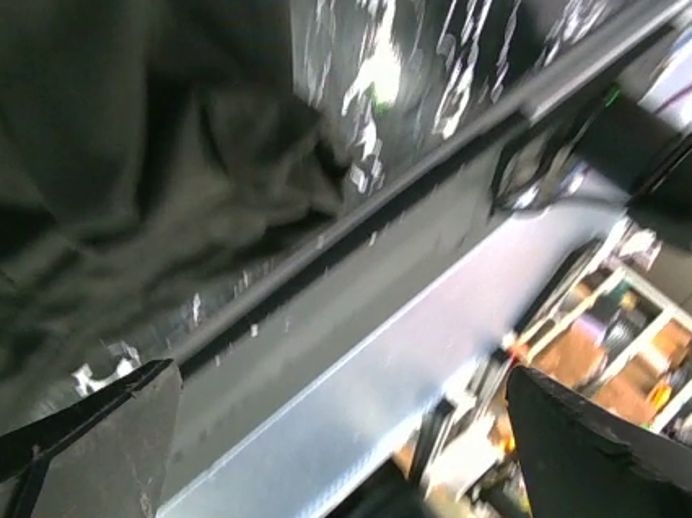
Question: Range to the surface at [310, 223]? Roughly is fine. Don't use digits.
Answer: twenty-four centimetres

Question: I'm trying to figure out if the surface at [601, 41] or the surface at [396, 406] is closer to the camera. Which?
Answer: the surface at [601, 41]

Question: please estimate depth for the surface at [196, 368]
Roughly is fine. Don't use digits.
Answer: thirty-two centimetres

